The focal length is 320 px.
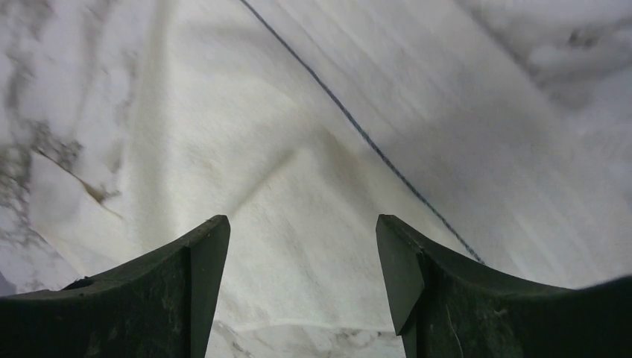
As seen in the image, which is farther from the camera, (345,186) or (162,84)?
(162,84)

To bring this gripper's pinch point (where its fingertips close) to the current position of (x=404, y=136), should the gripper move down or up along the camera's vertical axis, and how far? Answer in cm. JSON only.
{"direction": "up", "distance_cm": 4.3}

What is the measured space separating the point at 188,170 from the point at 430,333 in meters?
0.23

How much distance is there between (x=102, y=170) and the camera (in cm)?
33.0

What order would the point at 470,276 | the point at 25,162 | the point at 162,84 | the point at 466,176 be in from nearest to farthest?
1. the point at 470,276
2. the point at 466,176
3. the point at 162,84
4. the point at 25,162

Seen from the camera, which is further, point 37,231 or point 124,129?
point 37,231

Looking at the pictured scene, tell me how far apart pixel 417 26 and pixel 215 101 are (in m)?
0.14

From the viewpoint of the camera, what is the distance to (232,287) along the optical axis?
1.001 feet

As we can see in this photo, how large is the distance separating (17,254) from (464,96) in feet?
2.47

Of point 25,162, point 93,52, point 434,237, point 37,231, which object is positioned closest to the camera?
point 434,237

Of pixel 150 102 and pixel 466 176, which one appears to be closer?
pixel 466 176

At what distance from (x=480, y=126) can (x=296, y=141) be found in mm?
106

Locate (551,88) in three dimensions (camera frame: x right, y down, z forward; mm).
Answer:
(101, -40, 139)

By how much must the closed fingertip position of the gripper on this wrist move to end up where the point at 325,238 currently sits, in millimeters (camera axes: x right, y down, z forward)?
(12, 22, 80)

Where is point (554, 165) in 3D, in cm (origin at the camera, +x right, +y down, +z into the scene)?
(11.0, -0.8, 14.9)

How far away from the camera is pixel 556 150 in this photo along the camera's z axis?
14.6cm

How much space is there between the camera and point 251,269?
281 millimetres

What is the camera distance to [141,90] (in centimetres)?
25.7

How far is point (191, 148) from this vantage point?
25.6 cm

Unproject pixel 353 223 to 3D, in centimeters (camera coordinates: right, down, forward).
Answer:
(2.3, 2.8, 21.3)

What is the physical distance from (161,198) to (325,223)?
171 millimetres

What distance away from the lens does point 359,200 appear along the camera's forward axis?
0.670ft

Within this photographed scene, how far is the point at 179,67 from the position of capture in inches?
9.04

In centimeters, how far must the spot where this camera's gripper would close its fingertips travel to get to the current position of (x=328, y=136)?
6.7

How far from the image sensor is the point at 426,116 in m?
0.17

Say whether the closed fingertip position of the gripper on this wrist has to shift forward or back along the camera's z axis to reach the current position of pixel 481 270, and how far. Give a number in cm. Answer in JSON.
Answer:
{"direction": "back", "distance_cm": 6.6}

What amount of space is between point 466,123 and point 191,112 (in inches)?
7.46
